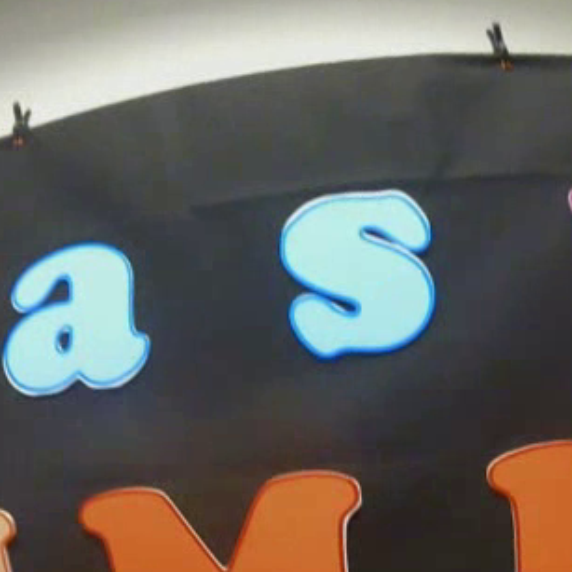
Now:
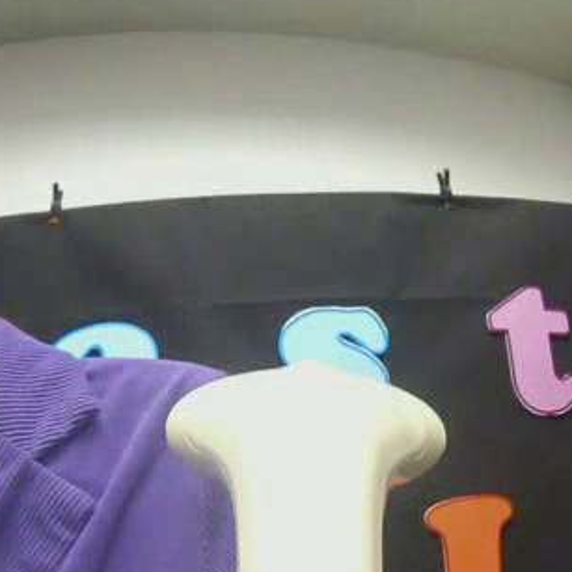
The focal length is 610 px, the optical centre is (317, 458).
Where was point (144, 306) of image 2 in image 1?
[120, 221]
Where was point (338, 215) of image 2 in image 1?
[360, 83]
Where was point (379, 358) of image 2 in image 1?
[418, 257]
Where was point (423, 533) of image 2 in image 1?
[487, 494]
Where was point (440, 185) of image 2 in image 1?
[492, 42]
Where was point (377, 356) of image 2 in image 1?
[415, 254]
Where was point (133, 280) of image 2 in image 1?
[107, 193]
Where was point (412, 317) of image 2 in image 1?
[464, 201]
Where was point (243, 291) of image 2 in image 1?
[237, 187]
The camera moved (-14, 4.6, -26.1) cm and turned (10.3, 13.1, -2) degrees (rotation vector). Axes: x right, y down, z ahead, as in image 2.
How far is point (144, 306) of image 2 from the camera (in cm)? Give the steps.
Same point in image 1: (120, 221)
Lens distortion: too large to triangulate
Estimated depth ≈ 99.7 cm
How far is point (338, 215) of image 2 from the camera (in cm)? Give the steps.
Same point in image 1: (360, 83)
Lens distortion: too large to triangulate
Estimated depth ≈ 111.5 cm
